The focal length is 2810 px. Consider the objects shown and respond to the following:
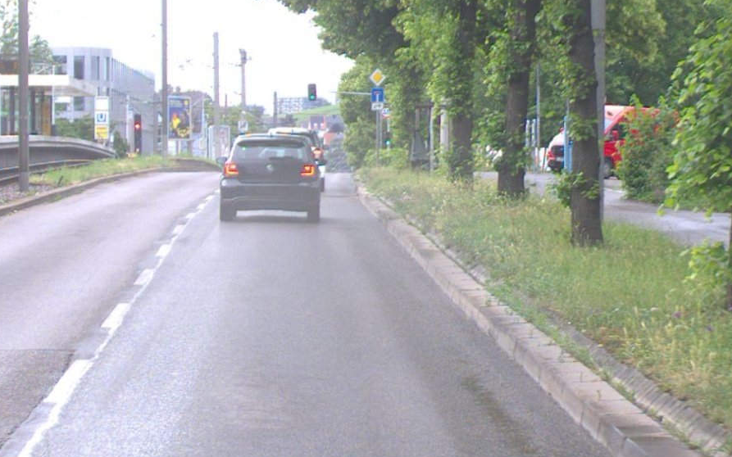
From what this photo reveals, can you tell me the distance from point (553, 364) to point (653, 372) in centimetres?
272

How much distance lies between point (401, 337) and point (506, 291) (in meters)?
3.73

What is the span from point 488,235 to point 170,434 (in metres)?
18.1

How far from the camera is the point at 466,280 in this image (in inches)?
1186

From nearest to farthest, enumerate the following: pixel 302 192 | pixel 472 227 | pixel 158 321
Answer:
pixel 158 321 → pixel 472 227 → pixel 302 192

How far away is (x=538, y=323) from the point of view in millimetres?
22246

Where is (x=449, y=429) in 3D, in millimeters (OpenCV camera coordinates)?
(480, 1150, 16164)

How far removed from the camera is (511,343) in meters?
22.0

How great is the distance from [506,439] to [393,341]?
255 inches

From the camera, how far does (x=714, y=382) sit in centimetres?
1589

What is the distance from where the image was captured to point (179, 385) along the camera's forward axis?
18386 millimetres

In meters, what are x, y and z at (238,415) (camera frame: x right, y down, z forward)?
(-0.76, 1.10, 16.73)

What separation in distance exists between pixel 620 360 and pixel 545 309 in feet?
16.3

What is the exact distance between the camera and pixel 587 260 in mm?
27012

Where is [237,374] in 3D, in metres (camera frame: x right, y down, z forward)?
(-0.87, 0.98, 19.09)

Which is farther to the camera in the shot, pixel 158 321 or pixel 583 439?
pixel 158 321

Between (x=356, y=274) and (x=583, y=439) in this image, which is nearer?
(x=583, y=439)

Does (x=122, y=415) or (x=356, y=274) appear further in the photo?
(x=356, y=274)

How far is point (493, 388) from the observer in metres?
18.6

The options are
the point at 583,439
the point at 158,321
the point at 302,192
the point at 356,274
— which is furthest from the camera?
the point at 302,192

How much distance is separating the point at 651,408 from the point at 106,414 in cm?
319

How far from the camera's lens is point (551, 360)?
20074 mm

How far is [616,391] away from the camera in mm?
16991
